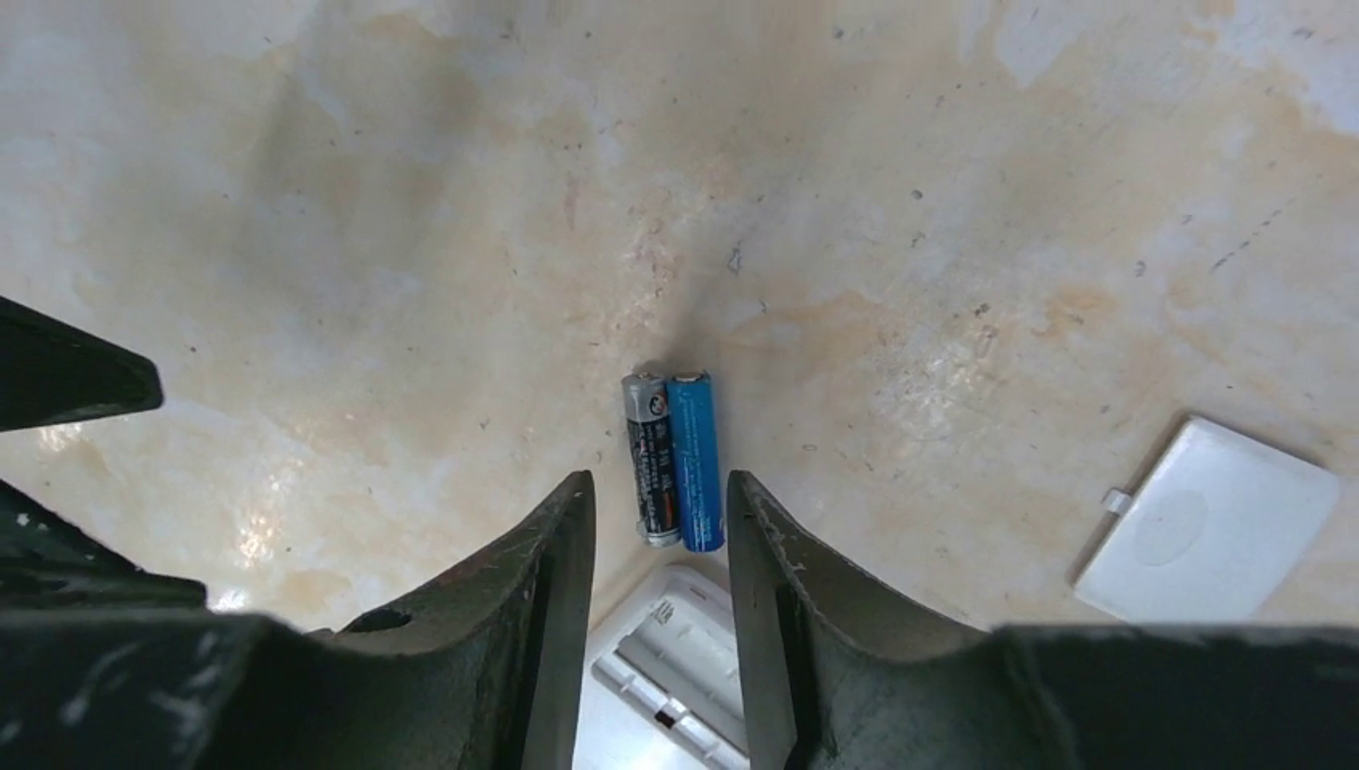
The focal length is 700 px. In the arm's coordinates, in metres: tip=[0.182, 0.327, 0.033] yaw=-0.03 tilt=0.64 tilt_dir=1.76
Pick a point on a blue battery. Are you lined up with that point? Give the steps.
Blue battery: at (686, 385)
Spot straight below the gripper: (670, 466)
Gap right in the image: about 0.003 m
Gap up in the image: about 0.019 m
Image right, in the arm's axes = (cos(yaw), sin(yaw)) = (cos(-0.03), sin(-0.03)) = (1.000, -0.030)
Image up, in the arm's axes = (-sin(yaw), cos(yaw)) = (0.030, 1.000)
Move = gap right * image right + gap up * image up = 0.003 * (1.000, -0.030) + 0.019 * (0.030, 1.000) = (0.004, 0.019) m
Target = tip + move = (0.182, 0.327) + (0.004, 0.019) = (0.186, 0.346) m
Length of the move = sqrt(0.004^2 + 0.019^2) = 0.019 m
Lined up (within 0.02 m)? 0.019 < 0.02, so yes
